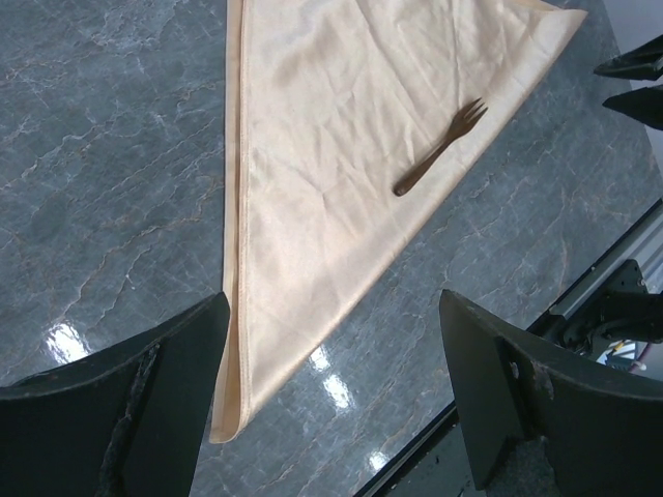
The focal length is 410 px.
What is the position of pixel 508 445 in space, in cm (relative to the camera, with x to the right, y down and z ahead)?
(3.8, 4.4, 9.0)

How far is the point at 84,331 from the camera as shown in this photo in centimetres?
28.6

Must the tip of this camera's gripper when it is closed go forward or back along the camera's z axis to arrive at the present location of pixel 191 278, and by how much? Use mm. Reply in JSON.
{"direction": "forward", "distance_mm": 170}

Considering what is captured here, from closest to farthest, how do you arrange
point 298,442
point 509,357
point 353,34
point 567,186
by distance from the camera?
1. point 509,357
2. point 298,442
3. point 353,34
4. point 567,186

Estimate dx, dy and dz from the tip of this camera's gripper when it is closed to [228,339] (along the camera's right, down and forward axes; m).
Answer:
(-0.086, 0.053, 0.178)

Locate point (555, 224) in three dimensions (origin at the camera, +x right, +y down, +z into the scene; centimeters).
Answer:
(28.3, -3.4, 52.3)

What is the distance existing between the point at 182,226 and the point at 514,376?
28.5 cm

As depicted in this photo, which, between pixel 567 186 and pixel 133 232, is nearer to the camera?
pixel 133 232

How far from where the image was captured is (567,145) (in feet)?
1.777

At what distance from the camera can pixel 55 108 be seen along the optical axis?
0.283 metres

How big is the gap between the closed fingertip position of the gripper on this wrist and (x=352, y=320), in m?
0.239

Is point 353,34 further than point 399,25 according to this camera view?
No

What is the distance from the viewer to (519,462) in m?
0.084

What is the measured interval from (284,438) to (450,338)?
26.4 centimetres

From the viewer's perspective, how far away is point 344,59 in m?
0.390

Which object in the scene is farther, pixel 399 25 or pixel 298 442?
pixel 399 25

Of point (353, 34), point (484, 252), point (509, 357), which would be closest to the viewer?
point (509, 357)

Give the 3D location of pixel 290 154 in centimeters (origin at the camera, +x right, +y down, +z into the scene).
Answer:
(-4.1, -8.5, 35.9)

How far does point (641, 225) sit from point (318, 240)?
0.544 meters

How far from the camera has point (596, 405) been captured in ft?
0.193

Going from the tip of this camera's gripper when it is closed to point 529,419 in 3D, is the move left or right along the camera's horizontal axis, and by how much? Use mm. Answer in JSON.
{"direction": "right", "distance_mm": 40}

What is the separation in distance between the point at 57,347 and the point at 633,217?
0.731m

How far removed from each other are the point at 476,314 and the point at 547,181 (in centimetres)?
47.7

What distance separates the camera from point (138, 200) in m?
0.305

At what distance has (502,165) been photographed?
484mm

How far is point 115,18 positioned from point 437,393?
44.2 centimetres

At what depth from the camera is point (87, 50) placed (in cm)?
29.4
